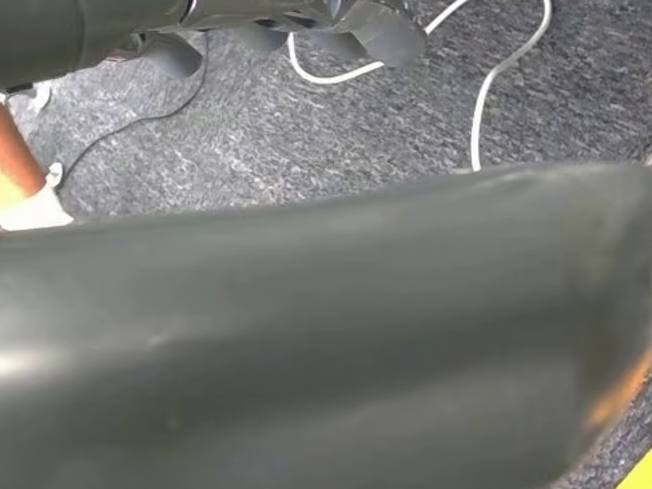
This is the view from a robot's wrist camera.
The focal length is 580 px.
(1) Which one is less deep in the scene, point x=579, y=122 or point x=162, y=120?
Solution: point x=579, y=122
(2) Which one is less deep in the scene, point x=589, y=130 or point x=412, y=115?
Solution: point x=589, y=130
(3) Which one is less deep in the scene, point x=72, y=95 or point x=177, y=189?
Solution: point x=177, y=189
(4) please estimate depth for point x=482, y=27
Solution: approximately 66.6 cm
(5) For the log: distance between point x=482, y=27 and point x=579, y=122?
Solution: approximately 16.4 cm
